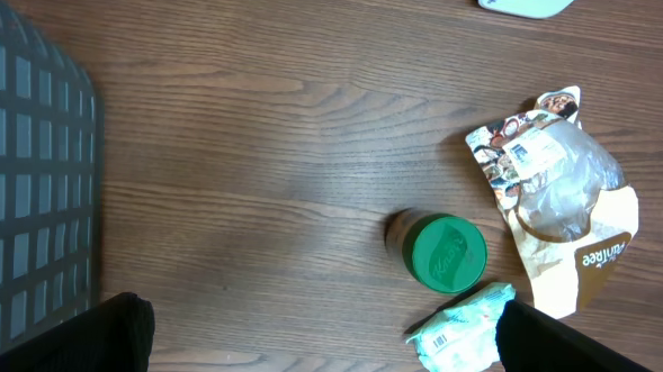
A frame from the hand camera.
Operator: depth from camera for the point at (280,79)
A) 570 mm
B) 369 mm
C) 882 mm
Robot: B
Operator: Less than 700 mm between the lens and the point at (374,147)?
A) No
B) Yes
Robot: B
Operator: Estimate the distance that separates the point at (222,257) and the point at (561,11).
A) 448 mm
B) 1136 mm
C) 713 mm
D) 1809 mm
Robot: A
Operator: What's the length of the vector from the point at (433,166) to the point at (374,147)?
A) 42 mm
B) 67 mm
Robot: B
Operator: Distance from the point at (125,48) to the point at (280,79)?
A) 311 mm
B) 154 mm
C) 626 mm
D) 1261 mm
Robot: B
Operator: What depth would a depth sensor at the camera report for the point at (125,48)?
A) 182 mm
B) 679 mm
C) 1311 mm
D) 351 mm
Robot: D
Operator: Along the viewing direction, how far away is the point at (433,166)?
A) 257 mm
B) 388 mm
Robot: B
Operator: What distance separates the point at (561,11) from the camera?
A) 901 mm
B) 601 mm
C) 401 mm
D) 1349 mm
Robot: C
